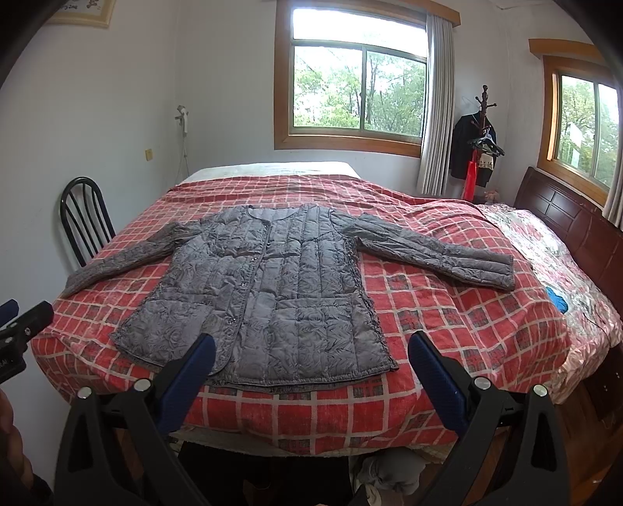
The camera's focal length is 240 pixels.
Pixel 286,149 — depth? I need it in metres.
2.064 metres
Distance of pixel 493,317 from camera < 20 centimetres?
No
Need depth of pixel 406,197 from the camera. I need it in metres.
0.969 metres
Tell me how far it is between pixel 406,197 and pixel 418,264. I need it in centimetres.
59.1 centimetres
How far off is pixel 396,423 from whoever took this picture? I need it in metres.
0.255 metres
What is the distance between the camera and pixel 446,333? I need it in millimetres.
345 millimetres
